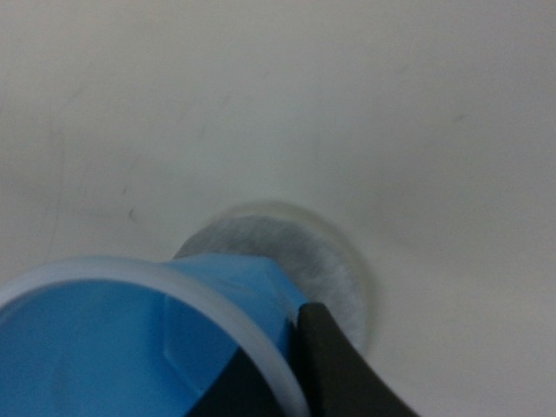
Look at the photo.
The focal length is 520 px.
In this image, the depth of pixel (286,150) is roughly 214 mm.
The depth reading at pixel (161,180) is 221 mm.
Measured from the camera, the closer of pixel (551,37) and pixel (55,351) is pixel (55,351).
